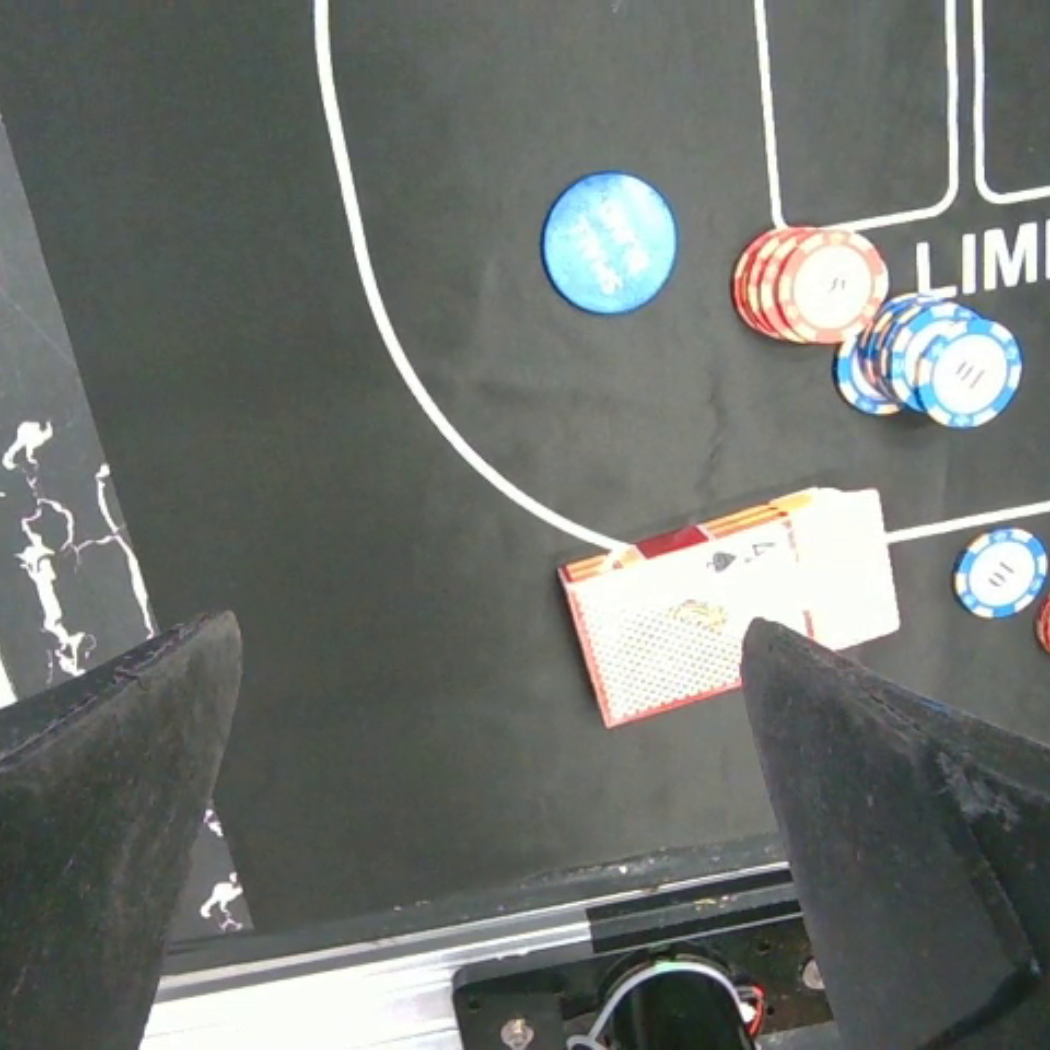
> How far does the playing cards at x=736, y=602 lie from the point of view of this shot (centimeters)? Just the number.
33.5
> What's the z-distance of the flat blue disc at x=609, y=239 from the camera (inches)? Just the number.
12.1
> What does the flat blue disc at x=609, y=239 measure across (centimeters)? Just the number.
5.0
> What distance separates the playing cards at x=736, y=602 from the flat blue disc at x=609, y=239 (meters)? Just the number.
0.146
